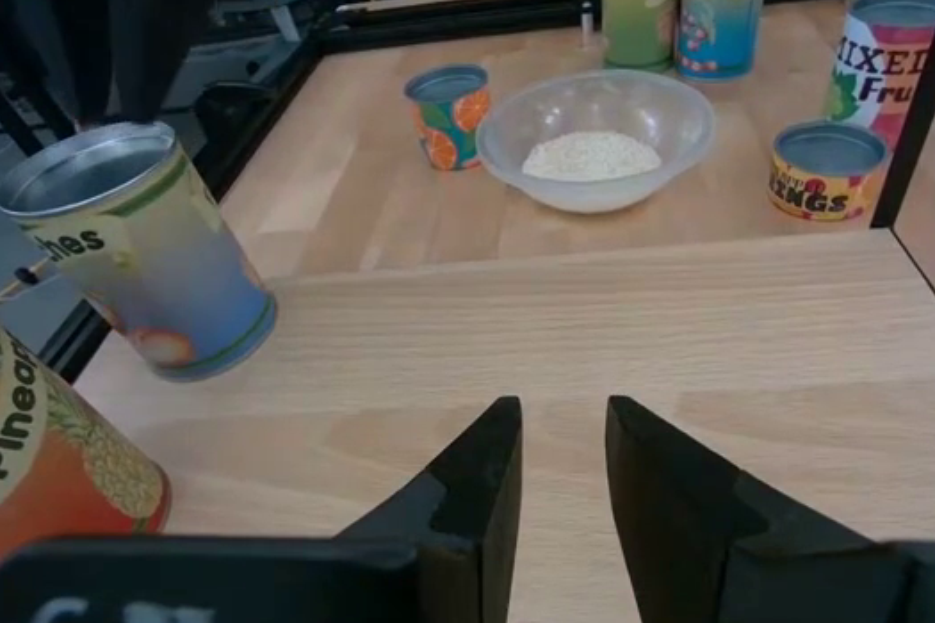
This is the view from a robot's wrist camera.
width of the silver-topped can (inches)?

The physical width of the silver-topped can comes out to 2.4 inches.

Report the depth value at the silver-topped can. (in inches)

Relative to the camera, the silver-topped can sits at a depth of 8.4 inches.

